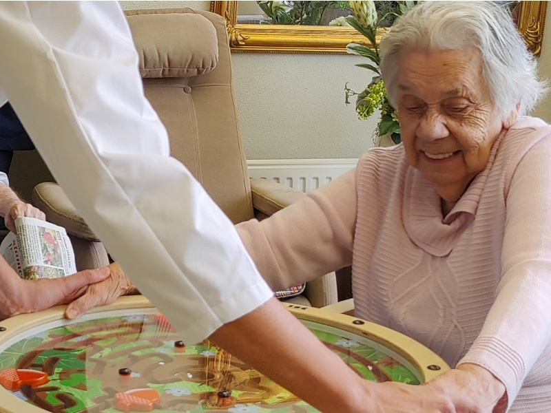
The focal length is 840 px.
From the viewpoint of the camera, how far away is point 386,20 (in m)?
3.46

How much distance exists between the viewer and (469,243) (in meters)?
1.51

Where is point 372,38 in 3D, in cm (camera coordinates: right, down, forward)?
(32, -56, 279)

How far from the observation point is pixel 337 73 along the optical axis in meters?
3.53

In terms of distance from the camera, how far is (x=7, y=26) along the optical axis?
723mm

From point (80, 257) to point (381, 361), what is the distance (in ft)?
4.04

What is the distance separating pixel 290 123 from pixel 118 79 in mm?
2776

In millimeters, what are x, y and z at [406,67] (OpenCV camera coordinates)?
(241, -255, 1547)

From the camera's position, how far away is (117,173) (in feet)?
2.46

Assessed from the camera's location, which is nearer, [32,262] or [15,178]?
[32,262]

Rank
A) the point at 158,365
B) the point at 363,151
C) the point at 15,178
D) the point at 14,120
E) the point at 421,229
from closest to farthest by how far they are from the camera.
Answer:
the point at 158,365 < the point at 421,229 < the point at 14,120 < the point at 15,178 < the point at 363,151

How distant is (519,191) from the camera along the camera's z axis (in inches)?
55.4

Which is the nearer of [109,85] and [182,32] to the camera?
[109,85]

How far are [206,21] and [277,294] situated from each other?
1031mm

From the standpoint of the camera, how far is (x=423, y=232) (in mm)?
1576

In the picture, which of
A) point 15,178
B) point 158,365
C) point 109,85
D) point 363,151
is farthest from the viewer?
point 363,151

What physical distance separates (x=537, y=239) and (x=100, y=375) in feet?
2.29

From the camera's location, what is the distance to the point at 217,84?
3.00 meters

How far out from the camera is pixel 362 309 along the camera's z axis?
168 centimetres

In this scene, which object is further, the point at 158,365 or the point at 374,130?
the point at 374,130

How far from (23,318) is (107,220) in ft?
2.38

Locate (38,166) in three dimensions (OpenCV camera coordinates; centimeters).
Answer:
(-87, -15, 309)

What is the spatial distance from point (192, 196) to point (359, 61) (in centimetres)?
289
